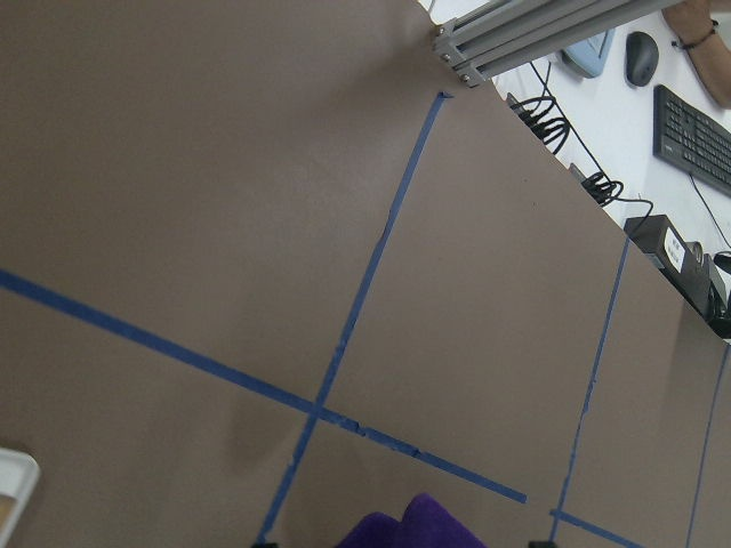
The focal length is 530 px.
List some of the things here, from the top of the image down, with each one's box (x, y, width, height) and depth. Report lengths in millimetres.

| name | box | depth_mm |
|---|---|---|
| black computer mouse | [626, 32, 33, 55] | 1012 |
| black keyboard | [653, 86, 78, 108] | 1119 |
| black power supply box | [625, 215, 85, 104] | 931 |
| white tray | [0, 449, 40, 99] | 319 |

